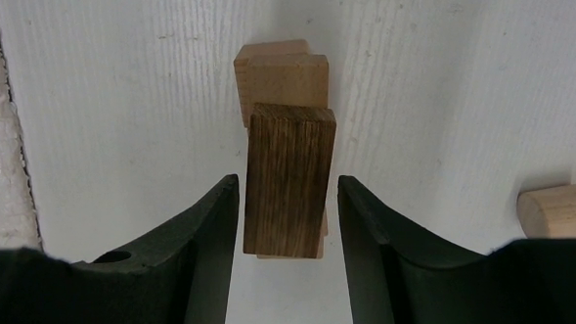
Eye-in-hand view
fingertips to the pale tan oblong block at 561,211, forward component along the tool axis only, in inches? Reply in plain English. Looking down the gripper's axis, the fingertips are behind the pale tan oblong block at 561,211 by 0.2 in.
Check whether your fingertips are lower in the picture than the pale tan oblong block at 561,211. No.
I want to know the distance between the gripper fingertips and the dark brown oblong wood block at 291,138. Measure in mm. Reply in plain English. The distance from the fingertips to the dark brown oblong wood block at 291,138 is 22 mm.
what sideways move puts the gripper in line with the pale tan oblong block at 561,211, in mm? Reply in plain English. With respect to the gripper tips, the lateral displacement of the pale tan oblong block at 561,211 is 133 mm right.
